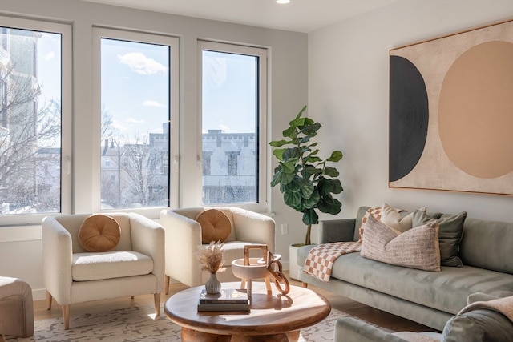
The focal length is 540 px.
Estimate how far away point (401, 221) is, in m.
4.08
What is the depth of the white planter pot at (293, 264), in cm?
525.0
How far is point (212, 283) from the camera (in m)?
3.10
